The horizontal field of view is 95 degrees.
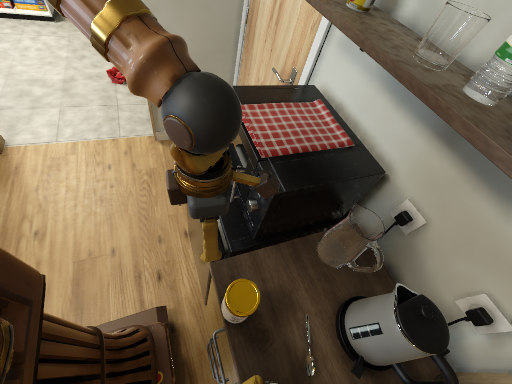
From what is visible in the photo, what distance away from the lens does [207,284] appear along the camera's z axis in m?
1.018

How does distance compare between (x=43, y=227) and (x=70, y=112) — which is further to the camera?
(x=70, y=112)

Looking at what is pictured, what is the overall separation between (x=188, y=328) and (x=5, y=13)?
13.297 ft

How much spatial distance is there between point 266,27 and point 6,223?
1.960m

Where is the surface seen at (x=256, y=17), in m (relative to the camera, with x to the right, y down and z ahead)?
(0.003, -1.021, 1.367)

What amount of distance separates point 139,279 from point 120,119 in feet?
4.990

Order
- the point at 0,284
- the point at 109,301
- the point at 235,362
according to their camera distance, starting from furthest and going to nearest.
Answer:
the point at 109,301
the point at 235,362
the point at 0,284

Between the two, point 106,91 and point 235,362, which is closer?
point 235,362

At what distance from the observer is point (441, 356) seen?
460 millimetres

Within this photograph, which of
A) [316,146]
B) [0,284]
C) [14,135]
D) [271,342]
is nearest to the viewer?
[0,284]

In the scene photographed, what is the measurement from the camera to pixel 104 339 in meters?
0.753

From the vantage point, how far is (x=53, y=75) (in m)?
2.336

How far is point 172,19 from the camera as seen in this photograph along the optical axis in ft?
4.710

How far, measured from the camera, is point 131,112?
2.253 meters

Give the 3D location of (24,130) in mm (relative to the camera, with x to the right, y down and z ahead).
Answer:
(-1868, -496, 1885)

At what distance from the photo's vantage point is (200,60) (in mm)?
1688

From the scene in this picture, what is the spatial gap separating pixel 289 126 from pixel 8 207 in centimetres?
190.3

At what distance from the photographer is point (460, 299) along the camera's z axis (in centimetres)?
61.3

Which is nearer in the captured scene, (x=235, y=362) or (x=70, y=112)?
(x=235, y=362)

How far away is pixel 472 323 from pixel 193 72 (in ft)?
2.771

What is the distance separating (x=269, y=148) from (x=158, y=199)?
1.365 metres

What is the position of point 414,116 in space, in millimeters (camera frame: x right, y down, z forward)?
(439, -209, 648)

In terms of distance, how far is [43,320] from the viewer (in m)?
0.460
